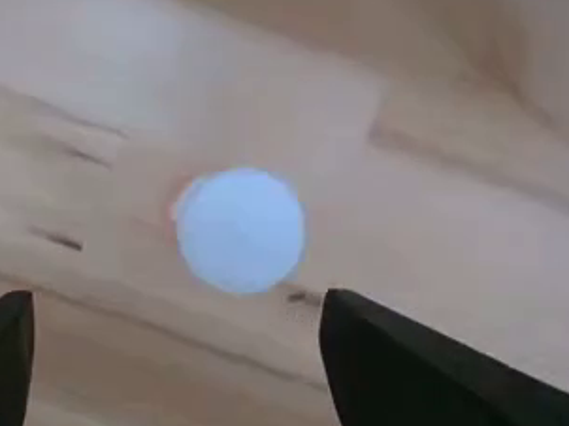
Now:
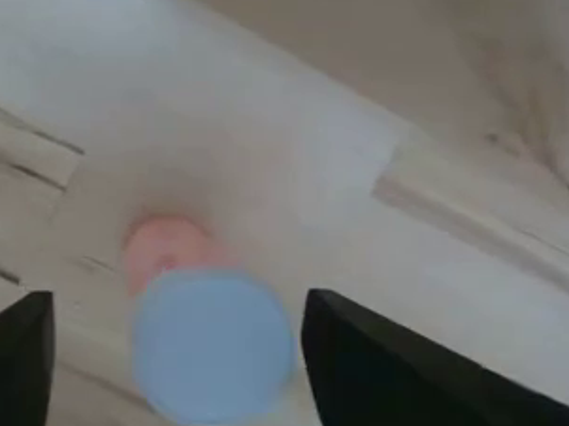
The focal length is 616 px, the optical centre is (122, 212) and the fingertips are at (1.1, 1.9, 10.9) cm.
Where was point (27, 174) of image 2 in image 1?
[81, 158]
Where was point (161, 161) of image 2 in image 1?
[189, 135]
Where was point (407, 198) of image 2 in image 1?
[396, 140]
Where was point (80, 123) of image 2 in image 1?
[120, 113]
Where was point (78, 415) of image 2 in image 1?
[146, 360]
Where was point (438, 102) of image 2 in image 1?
[409, 57]
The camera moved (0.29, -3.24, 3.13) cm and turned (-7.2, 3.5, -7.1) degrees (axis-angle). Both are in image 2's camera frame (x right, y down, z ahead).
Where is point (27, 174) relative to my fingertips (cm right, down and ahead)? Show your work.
In image 1: (81, 158)
Lens distortion: small
With the camera's turn undone = (81, 158) rotated by (7.2, -3.5, 7.1) degrees = (54, 71)
Parallax in y = 71 - 174 = -103 px
Pixels from centre = 71 - 212 = -141 px
Depth = (focal length × move down - pixels from centre × move ahead) / parallax = (616 × (-3.24) - (-141) × 3.13) / (-103) = (-1995.84 - (-441.33)) / (-103) = -1554.51 / (-103) = 15.1 cm
Right of the camera = (x - centre x) × depth / focal length = (27 - 122) × 15.1 / 616 = -2.3 cm
Down from the camera = (y - centre y) × depth / focal length = (174 - 212) × 15.1 / 616 = -0.9 cm
Offset = (right, down, depth) - fingertips = (-2.3, -0.9, 15.1) - (1.1, 1.9, 10.9) = (-3.4, -2.8, 4.2) cm
Is that point where the fingertips would close? no
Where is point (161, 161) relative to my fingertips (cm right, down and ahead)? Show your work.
In image 1: (189, 135)
Lens distortion: small
With the camera's turn undone = (189, 135) rotated by (7.2, -3.5, 7.1) degrees = (166, 62)
Parallax in y = 62 - 161 = -99 px
Pixels from centre = 62 - 212 = -150 px
Depth = (focal length × move down - pixels from centre × move ahead) / parallax = (616 × (-3.24) - (-150) × 3.13) / (-99) = (-1995.84 - (-469.5)) / (-99) = -1526.34 / (-99) = 15.4 cm
Right of the camera = (x - centre x) × depth / focal length = (161 - 122) × 15.4 / 616 = 1.0 cm
Down from the camera = (y - centre y) × depth / focal length = (161 - 212) × 15.4 / 616 = -1.3 cm
Offset = (right, down, depth) - fingertips = (1.0, -1.3, 15.4) - (1.1, 1.9, 10.9) = (-0.1, -3.2, 4.5) cm
Is that point where the fingertips would close? no
